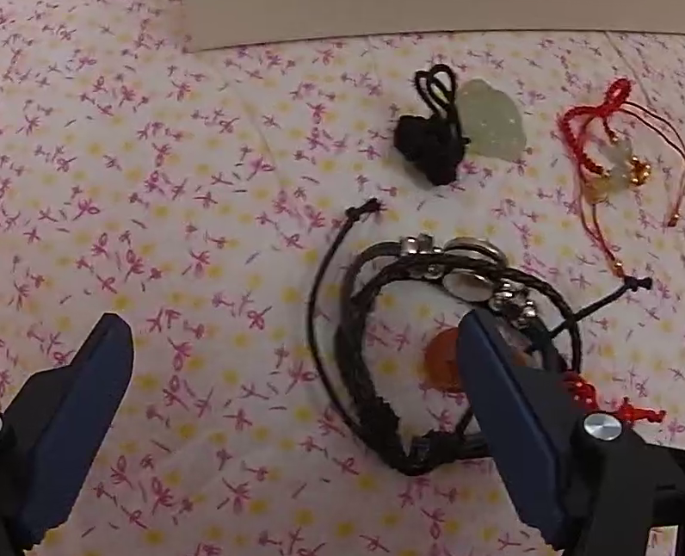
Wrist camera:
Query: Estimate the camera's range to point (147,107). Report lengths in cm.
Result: 16.7 centimeters
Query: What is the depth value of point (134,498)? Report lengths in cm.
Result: 12.3 centimeters
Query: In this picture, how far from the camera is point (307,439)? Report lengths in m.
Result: 0.134 meters
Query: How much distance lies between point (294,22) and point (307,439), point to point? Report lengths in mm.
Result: 139 millimeters
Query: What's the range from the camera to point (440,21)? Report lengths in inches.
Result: 7.4 inches
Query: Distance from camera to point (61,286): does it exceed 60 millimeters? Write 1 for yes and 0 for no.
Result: 1
